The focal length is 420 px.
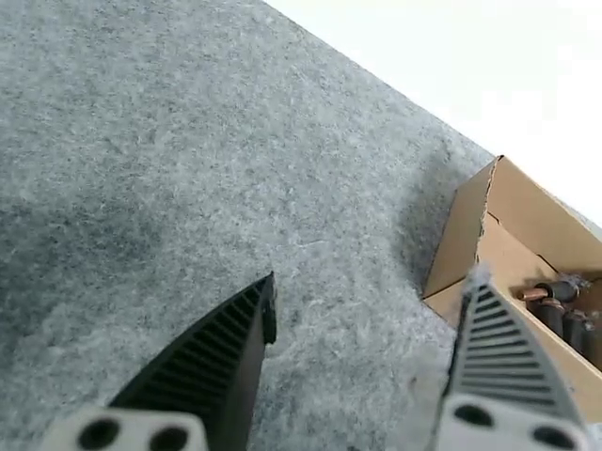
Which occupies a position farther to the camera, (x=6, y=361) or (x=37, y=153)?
(x=37, y=153)

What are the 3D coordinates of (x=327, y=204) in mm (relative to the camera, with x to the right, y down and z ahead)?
(19, -15, 307)

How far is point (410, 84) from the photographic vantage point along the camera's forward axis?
1.450 ft

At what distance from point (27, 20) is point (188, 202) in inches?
6.18

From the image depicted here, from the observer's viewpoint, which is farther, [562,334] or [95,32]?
[562,334]

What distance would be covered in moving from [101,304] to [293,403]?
0.345 ft

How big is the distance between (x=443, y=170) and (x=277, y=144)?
0.598ft

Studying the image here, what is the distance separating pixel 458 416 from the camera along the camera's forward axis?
0.247 ft

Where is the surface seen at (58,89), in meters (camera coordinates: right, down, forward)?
(-0.142, -0.079, 0.248)

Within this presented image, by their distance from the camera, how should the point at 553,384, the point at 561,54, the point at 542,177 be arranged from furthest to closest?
1. the point at 542,177
2. the point at 561,54
3. the point at 553,384

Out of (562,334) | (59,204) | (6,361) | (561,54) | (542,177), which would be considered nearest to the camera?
(6,361)

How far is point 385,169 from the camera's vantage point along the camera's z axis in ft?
1.197

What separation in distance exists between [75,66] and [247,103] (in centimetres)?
11.6

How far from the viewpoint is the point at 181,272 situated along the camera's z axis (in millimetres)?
224

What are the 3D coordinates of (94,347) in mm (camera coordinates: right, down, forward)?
(-90, 53, 186)

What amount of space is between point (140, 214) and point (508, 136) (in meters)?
0.396

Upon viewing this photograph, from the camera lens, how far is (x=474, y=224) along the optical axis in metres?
0.309

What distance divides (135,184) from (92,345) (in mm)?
92

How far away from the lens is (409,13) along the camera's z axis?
0.394m

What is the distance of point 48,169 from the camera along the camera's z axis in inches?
8.62

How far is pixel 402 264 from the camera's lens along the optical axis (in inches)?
12.26

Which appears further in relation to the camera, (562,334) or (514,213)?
(514,213)

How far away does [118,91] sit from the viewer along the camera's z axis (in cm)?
26.9
